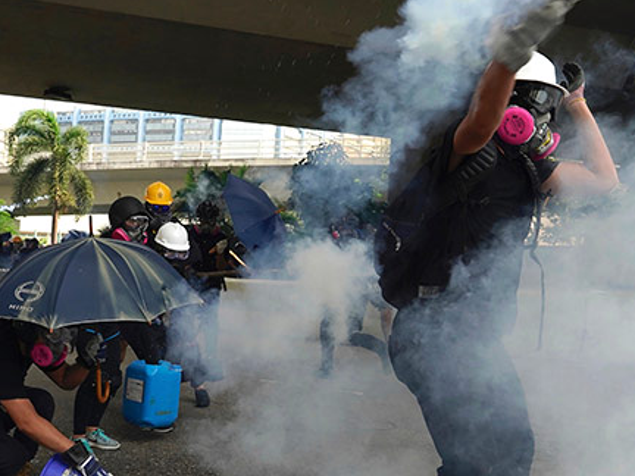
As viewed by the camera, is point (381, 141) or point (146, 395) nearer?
point (381, 141)

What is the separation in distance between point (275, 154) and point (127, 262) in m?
13.7

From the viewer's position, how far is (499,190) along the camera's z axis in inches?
88.7

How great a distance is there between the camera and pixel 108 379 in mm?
4472

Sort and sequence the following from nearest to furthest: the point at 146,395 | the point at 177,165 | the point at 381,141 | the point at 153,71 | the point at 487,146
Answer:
the point at 487,146
the point at 381,141
the point at 146,395
the point at 153,71
the point at 177,165

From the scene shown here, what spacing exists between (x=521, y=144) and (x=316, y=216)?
4757mm

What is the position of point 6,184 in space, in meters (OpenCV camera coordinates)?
(-13.33, -2.33, 35.21)

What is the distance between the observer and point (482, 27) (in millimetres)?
2386

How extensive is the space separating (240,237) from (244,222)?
0.13 m

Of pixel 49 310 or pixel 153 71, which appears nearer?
pixel 49 310

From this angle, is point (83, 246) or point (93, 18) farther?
point (93, 18)

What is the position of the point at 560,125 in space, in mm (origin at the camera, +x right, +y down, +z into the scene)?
(779, -360, 2492)

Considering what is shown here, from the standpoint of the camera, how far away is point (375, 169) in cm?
552

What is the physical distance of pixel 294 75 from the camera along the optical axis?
13.3m

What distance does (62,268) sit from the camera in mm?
3539

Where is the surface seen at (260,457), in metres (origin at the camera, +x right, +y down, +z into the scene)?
(-0.31, 1.24, 4.58)

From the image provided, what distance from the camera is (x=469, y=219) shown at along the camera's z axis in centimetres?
226

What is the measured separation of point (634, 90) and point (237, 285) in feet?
27.6

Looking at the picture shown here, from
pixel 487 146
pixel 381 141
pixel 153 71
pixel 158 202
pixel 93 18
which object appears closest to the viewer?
pixel 487 146

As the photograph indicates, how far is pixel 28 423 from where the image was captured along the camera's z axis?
3367mm

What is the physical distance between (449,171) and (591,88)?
5160 millimetres

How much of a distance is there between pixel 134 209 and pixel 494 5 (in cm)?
352

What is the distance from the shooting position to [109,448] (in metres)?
4.72
